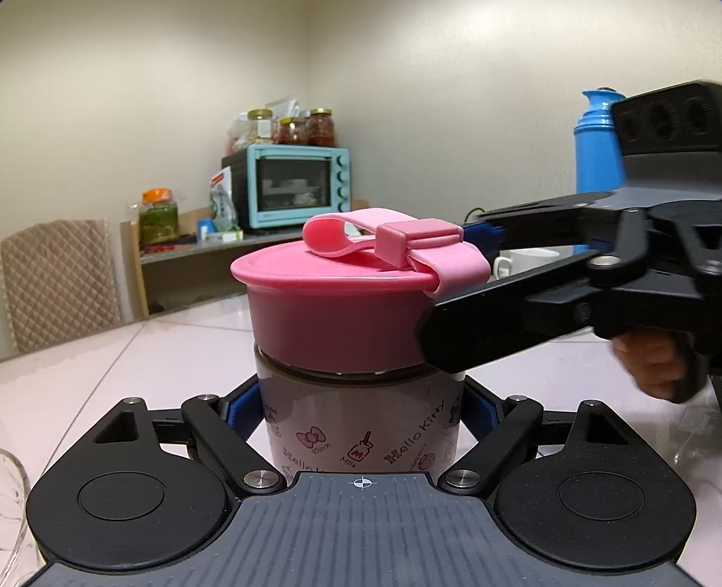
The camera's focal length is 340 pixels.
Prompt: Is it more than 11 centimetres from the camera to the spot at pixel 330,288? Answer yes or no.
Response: No.

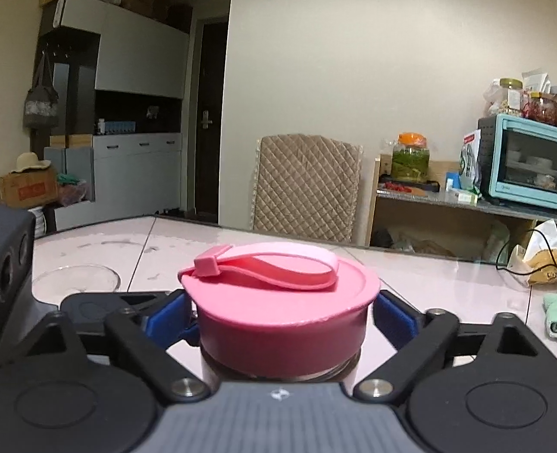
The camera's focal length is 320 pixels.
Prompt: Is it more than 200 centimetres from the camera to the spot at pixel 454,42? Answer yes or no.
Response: No.

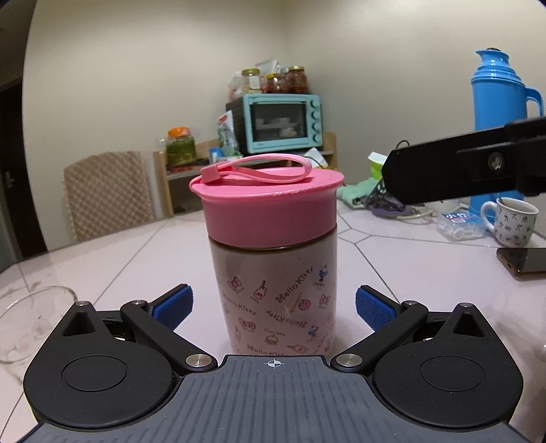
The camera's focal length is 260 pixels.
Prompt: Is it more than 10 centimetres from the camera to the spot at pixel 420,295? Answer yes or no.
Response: Yes.

